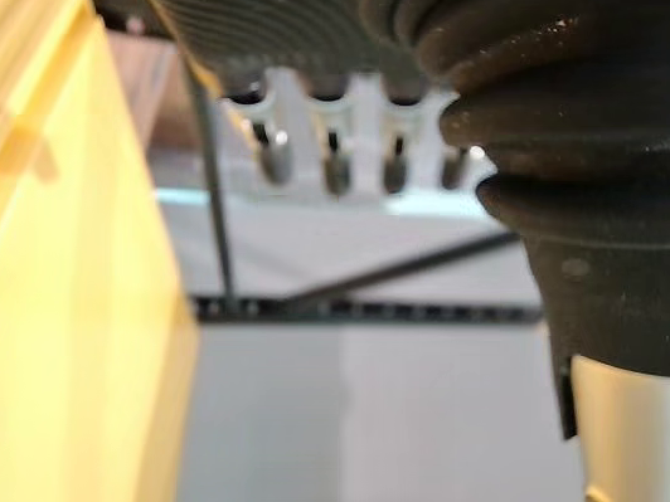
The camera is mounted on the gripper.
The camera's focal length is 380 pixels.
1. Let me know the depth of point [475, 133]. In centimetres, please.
6.3
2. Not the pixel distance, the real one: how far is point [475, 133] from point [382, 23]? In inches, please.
1.1
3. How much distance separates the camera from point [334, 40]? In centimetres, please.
9.2
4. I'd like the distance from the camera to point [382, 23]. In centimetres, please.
7.3
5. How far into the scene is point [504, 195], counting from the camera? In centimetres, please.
6.3
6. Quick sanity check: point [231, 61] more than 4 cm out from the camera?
Yes
